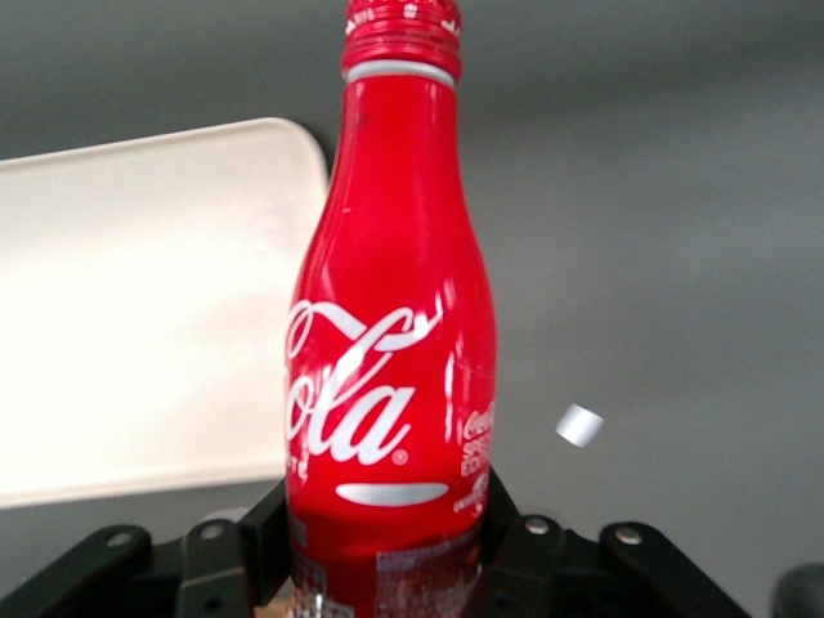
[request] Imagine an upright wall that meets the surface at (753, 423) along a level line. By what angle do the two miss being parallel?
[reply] About 90°.
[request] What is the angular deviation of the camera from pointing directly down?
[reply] About 13°.
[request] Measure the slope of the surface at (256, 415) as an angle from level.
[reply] About 1°.
